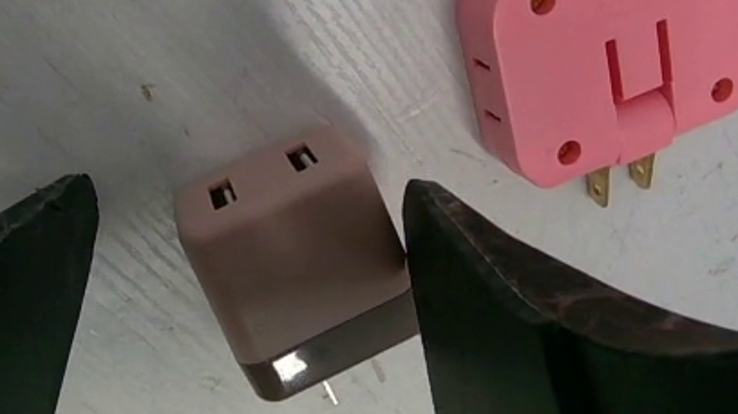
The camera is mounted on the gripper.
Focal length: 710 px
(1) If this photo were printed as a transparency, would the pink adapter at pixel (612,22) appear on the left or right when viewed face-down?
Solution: Left.
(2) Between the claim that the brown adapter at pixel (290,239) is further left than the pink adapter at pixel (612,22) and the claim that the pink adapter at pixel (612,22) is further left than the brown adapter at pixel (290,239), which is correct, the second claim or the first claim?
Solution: The first claim.
